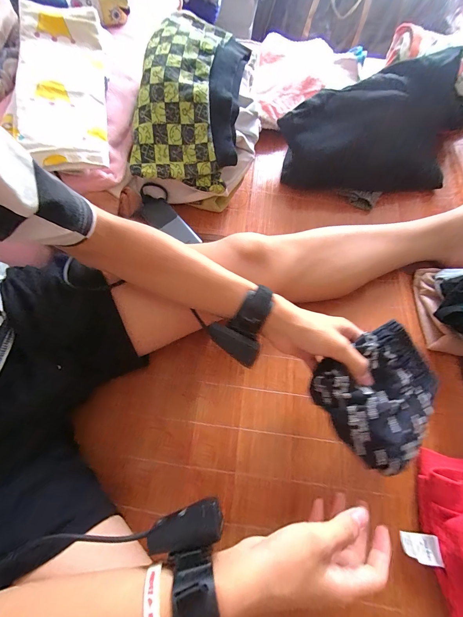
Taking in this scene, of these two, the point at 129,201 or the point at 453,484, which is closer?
the point at 453,484

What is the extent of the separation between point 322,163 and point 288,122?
10.9cm

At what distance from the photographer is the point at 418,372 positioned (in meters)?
0.334

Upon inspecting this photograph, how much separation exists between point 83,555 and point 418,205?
33.51 inches

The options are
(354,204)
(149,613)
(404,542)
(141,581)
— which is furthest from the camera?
(354,204)

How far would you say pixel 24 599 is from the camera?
0.228 m

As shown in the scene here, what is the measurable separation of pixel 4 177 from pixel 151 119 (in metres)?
0.330

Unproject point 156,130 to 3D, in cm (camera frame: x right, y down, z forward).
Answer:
(-13.1, -30.8, 46.7)

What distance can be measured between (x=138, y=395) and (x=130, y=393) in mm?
16

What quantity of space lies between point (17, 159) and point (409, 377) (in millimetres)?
462

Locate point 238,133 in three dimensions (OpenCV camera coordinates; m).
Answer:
(0.013, -0.331, 0.510)

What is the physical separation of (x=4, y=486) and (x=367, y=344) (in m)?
0.472

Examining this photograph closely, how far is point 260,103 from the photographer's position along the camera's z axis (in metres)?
0.617

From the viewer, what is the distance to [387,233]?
0.483 metres

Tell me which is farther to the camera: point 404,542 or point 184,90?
point 184,90

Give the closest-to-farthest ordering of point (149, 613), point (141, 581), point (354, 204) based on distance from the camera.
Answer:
point (149, 613) < point (141, 581) < point (354, 204)

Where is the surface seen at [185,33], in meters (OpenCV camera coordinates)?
(-0.083, -0.500, 0.490)

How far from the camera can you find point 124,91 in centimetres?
53.3

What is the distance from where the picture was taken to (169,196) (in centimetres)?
55.2

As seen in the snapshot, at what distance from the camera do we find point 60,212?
0.847 ft

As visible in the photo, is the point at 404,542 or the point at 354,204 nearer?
the point at 404,542

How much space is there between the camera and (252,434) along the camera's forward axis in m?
0.410

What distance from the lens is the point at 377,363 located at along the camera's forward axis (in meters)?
0.325
